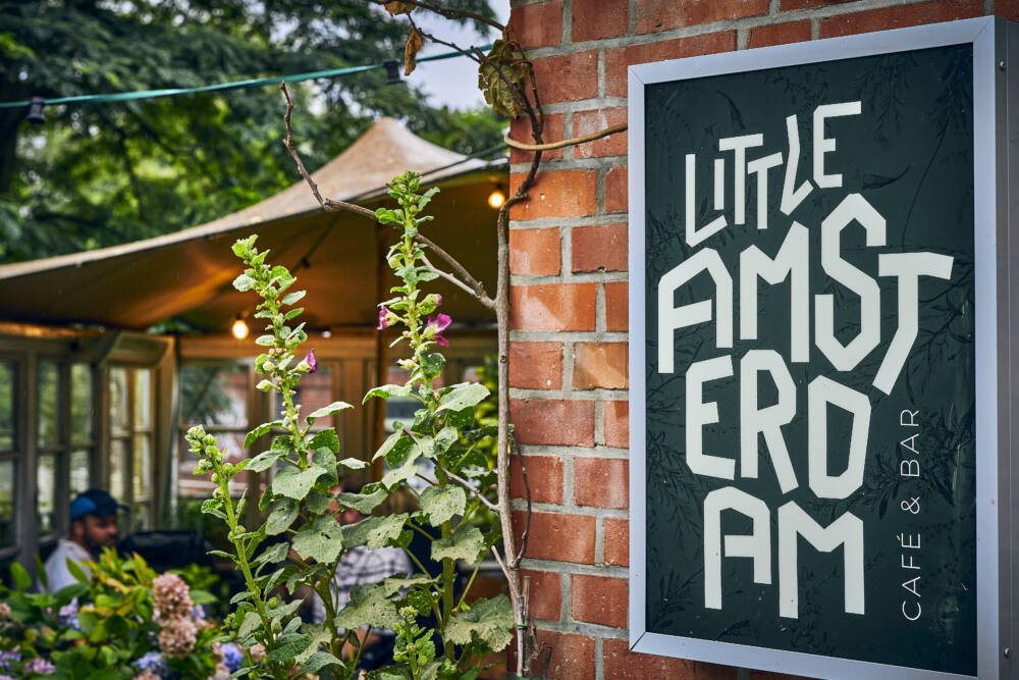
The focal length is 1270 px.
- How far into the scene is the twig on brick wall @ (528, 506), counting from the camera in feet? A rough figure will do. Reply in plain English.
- Roughly 7 feet.
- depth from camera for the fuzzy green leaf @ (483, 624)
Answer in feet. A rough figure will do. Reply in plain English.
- 7 feet, roughly.
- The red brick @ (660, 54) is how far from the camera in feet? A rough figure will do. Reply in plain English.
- It's about 7 feet away.
